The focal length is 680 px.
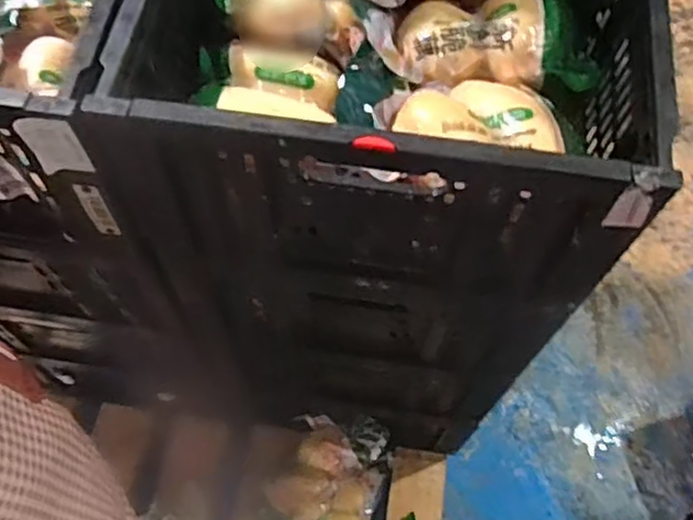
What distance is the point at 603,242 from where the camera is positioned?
51.6 centimetres

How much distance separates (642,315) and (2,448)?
1.41 meters

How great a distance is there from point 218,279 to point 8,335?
48.1 centimetres

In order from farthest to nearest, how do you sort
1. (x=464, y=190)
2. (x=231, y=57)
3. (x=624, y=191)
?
(x=231, y=57)
(x=464, y=190)
(x=624, y=191)

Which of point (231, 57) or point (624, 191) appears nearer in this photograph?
point (624, 191)

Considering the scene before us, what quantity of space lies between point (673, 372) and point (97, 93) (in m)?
1.37

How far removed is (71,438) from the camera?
511 millimetres

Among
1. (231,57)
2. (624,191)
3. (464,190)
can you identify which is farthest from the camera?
(231,57)

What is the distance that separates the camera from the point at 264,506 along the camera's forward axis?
3.690 feet

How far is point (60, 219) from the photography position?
593 millimetres

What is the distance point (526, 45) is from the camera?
1.973ft

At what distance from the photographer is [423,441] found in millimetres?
1217

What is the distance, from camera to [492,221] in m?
0.54

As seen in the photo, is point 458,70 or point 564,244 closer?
point 564,244

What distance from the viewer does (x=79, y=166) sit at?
0.51m

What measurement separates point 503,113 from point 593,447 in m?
1.02

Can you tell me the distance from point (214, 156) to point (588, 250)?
291 mm

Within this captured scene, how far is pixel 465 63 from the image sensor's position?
61.9cm

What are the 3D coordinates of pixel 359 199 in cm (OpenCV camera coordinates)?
(0.9, -4.7, 54.4)

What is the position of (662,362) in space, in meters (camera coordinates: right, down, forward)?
(0.676, 0.222, 1.485)

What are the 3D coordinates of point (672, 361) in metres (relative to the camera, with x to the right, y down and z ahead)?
(0.695, 0.219, 1.482)

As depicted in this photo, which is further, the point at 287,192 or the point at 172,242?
the point at 172,242

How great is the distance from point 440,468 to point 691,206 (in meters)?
0.93
